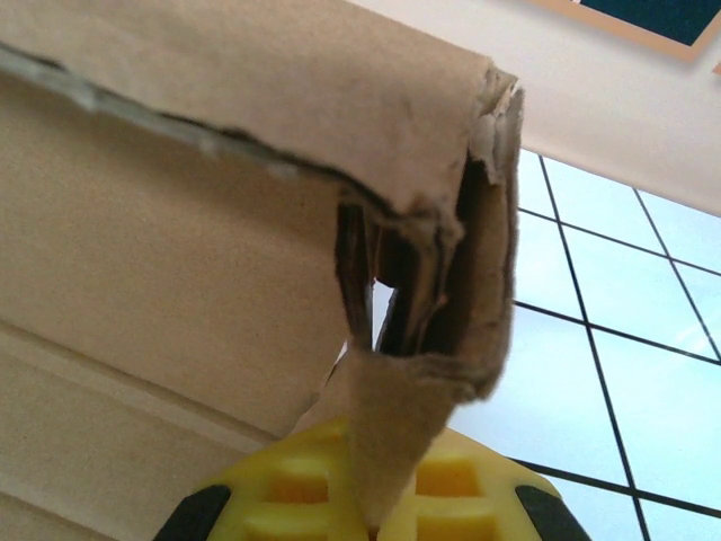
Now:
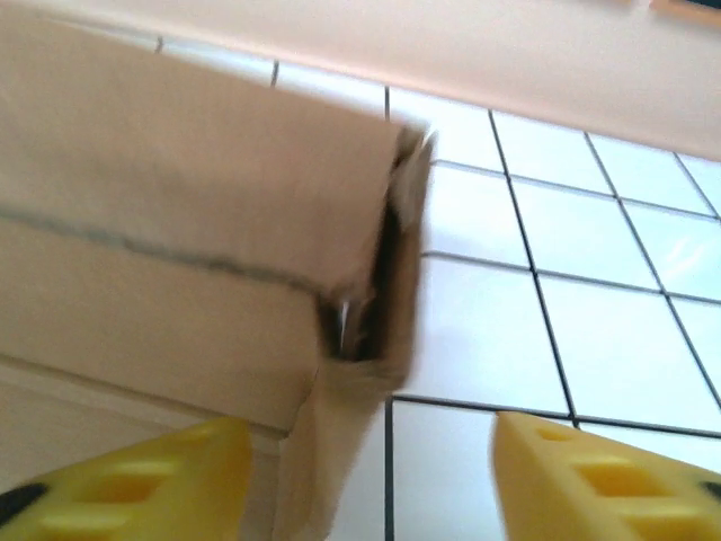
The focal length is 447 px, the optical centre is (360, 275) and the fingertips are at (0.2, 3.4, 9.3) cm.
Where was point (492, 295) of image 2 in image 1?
[544, 345]
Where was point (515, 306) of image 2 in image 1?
[567, 358]
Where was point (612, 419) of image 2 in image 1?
[679, 501]
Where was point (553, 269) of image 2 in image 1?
[607, 326]
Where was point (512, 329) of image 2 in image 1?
[564, 383]
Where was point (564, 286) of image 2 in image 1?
[620, 343]
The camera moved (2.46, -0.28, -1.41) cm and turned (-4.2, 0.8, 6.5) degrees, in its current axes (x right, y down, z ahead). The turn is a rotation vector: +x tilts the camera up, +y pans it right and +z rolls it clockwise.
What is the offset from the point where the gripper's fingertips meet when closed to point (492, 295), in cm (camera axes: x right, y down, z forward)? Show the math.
In image 1: (544, 345)
Lens distortion: small
Without the rotation = (544, 345) rotated by (4.2, -0.8, -6.5) degrees = (540, 291)
Disparity in x = 540 − 492 = 48 px
Pixels from centre = 540 − 360 = 180 px
Depth = (focal length × move right − pixels from centre × move ahead) / disparity = (447 × 2.46 − 180 × (-1.41)) / 48 = (1099.62 − (-253.8)) / 48 = 1353.42 / 48 = 28.2 cm
Right of the camera = (x − centre x) × depth / focal length = (492 − 360) × 28.2 / 447 = 8.3 cm
Down from the camera = (y − centre y) × depth / focal length = (295 − 275) × 28.2 / 447 = 1.3 cm
Offset = (right, down, depth) − fingertips = (8.3, 1.3, 28.2) − (0.2, 3.4, 9.3) = (8.1, -2.1, 18.9) cm
Would closing now pinch that exact spot? no
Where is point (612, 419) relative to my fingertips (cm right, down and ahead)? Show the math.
In image 1: (679, 501)
Lens distortion: small
Without the rotation = (679, 501) rotated by (4.2, -0.8, -6.5) degrees = (681, 424)
Disparity in x = 681 − 612 = 69 px
Pixels from centre = 681 − 360 = 321 px
Depth = (focal length × move right − pixels from centre × move ahead) / disparity = (447 × 2.46 − 321 × (-1.41)) / 69 = (1099.62 − (-452.61)) / 69 = 1552.23 / 69 = 22.5 cm
Right of the camera ≈ 12.9 cm
Down from the camera ≈ 7.4 cm
Offset = (right, down, depth) − fingertips = (12.9, 7.4, 22.5) − (0.2, 3.4, 9.3) = (12.7, 4.0, 13.2) cm
Would closing now pinch that exact spot? no
